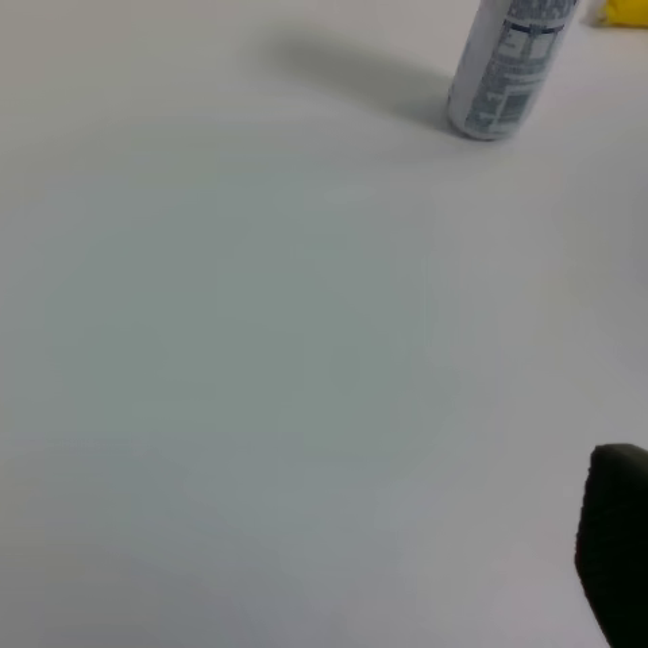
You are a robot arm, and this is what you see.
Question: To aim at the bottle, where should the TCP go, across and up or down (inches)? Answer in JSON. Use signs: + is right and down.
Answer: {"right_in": 6.2, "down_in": -1.5}

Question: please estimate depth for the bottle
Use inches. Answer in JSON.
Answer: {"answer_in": 17.3}

